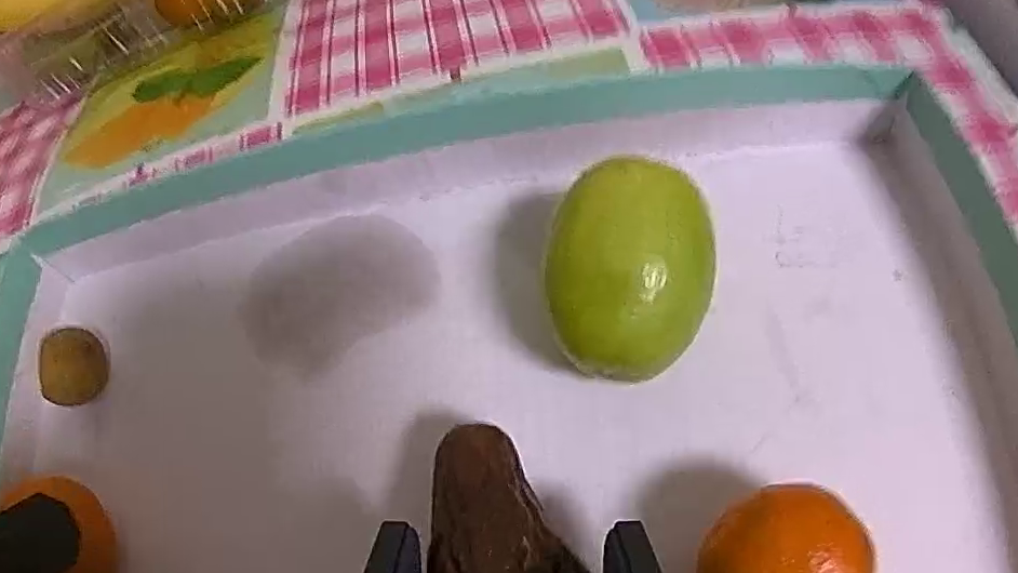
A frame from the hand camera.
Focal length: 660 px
1. Where along the depth axis is the tray, counting from the camera (inches)?
About 6.9 inches
2. Exceeds 2 inches in width: the green fruit at <631, 230>?
No
3. Looking at this photo, what's the depth of the green fruit at <631, 230> (inches)?
About 5.1 inches
